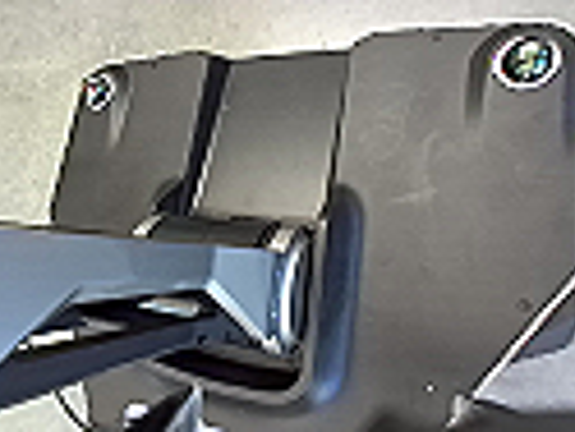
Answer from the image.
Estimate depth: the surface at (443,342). Close to 37.8 centimetres.
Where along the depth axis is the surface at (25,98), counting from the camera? The depth is 104.6 centimetres.
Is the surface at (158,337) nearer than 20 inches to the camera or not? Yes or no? yes
